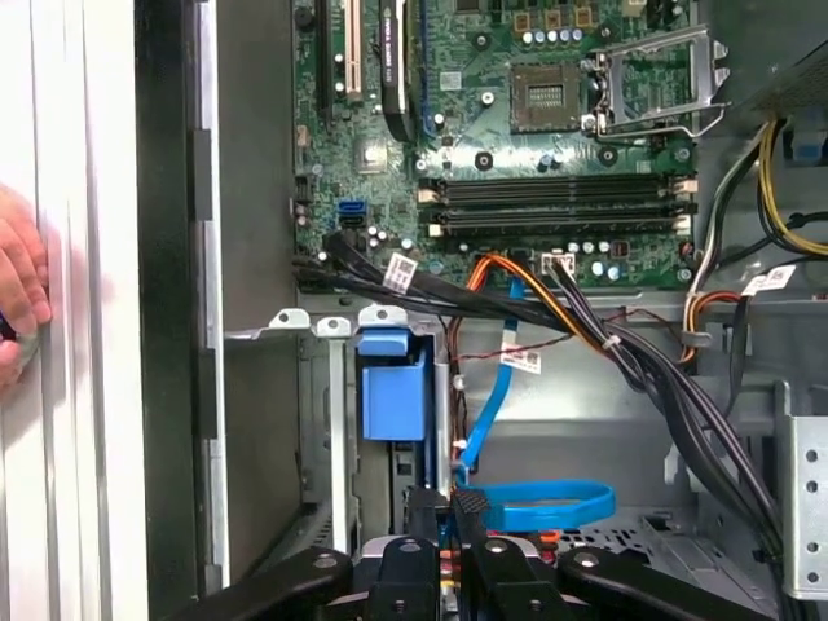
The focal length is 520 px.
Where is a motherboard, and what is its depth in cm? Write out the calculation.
Position in the image: (458, 139)
Edges: (295, 144), (692, 144)
Size in pixels = 692 - 295 = 397 px
Real size ≈ 24.2 cm
Depth = focal length · real size / size in pixels = 520 · 24.2 / 397 = 31.7 cm
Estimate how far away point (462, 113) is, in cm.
31.8
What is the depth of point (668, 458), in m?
0.270
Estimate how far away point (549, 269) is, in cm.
28.7
